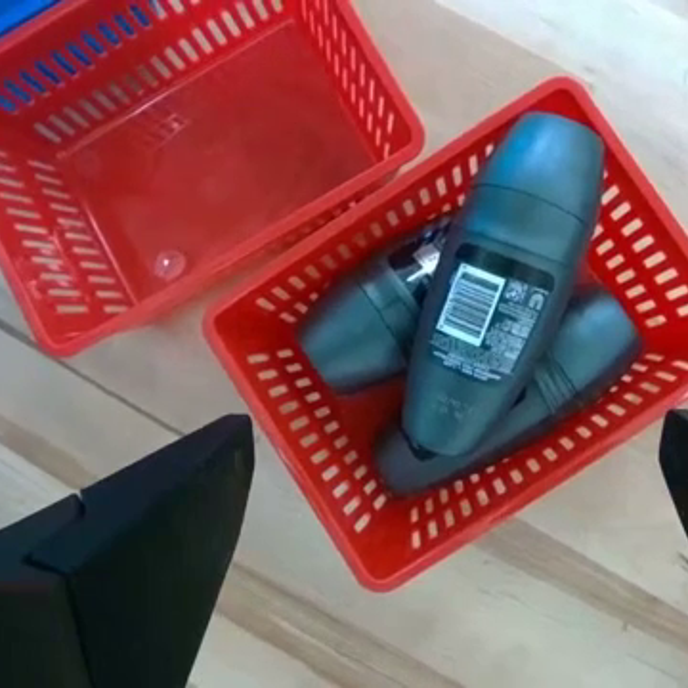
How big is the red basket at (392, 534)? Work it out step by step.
Real size ≈ 15.2 cm
Edge pixels: (285, 459), (664, 207)
Size in the image = sqrt((664 - 285)^2 + (459 - 207)^2) = 455 px
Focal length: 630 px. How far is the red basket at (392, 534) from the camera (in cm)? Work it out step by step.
Distance = focal length * real size / size in the image = 630 * 15.2 / 455 = 21.0 cm
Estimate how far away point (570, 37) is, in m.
0.27
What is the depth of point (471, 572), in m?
0.26
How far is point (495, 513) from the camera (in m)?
0.20
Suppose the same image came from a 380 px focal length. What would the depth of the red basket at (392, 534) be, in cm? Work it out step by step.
Distance = focal length * real size / size in the image = 380 * 15.2 / 455 = 12.7 cm
